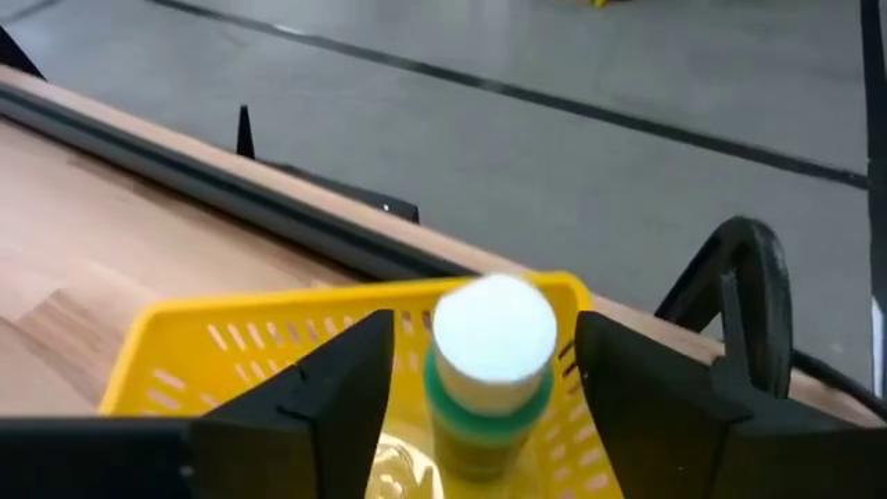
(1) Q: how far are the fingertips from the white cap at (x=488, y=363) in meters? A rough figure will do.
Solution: 0.02 metres away.
